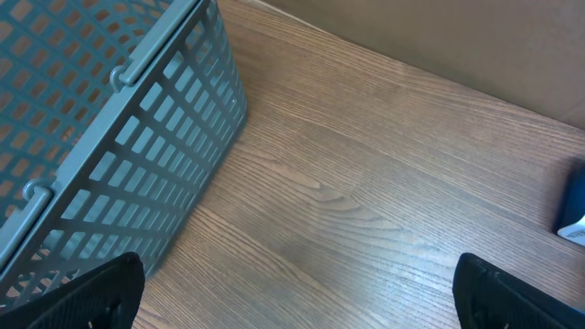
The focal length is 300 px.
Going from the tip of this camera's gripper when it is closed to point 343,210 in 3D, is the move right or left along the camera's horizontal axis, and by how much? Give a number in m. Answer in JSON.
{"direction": "right", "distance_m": 0.075}

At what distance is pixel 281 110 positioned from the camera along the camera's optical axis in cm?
51.5

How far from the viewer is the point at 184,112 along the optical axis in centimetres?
31.7

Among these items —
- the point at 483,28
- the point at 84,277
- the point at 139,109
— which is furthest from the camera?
the point at 483,28

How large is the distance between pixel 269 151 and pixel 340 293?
9.51 inches

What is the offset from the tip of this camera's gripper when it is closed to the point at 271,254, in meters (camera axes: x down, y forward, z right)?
(0.098, 0.343, -0.032)

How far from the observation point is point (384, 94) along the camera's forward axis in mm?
497

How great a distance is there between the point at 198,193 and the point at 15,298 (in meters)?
0.24

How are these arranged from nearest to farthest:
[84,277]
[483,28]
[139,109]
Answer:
[84,277]
[139,109]
[483,28]

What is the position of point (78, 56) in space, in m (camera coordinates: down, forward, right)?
(-0.165, 0.444, -0.325)

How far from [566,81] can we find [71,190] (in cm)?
56.8

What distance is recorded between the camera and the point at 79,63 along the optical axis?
17.75 inches

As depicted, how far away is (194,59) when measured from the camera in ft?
0.96

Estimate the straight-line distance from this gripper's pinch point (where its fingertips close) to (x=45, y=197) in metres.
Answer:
0.19

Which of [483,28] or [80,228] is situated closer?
[80,228]

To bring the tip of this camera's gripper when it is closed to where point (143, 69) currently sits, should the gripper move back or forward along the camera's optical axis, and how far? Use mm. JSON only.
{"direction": "forward", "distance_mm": 127}

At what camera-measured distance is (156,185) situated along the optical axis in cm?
33.2

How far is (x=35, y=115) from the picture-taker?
0.43m

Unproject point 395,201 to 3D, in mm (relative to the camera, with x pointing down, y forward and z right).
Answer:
(53, 438, 150)

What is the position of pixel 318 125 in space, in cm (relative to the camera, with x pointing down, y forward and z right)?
(-6.6, 49.5, 4.2)

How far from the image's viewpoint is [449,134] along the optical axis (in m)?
0.46

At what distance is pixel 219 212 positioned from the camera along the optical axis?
47.0cm

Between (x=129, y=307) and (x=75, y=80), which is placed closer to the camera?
(x=129, y=307)

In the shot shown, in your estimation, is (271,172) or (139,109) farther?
(271,172)

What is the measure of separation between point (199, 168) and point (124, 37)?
27.8cm

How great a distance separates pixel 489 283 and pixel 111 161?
273 millimetres

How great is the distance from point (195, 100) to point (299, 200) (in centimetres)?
21.6
